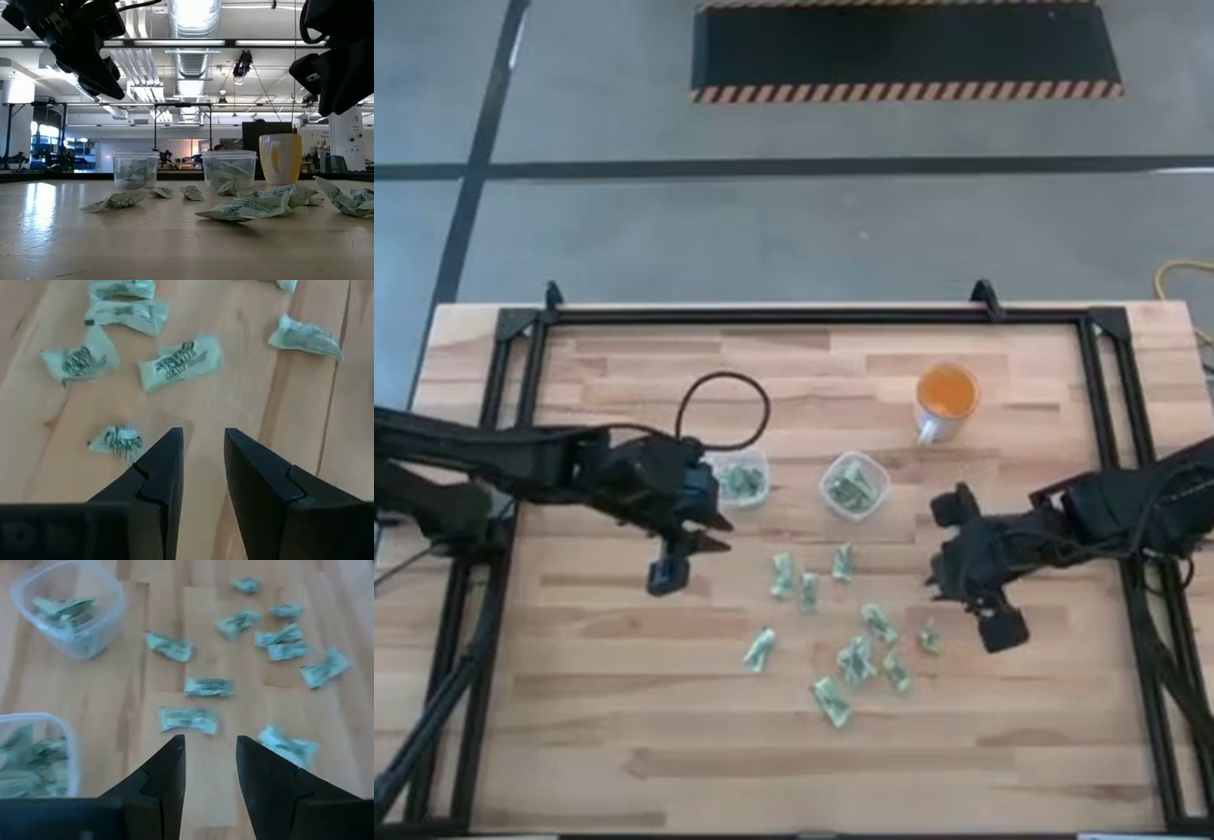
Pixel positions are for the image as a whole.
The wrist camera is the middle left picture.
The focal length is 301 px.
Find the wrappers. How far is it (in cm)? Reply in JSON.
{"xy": [179, 361], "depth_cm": 20.8}
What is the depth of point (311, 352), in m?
0.221
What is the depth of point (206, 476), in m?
0.195
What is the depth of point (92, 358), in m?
0.198
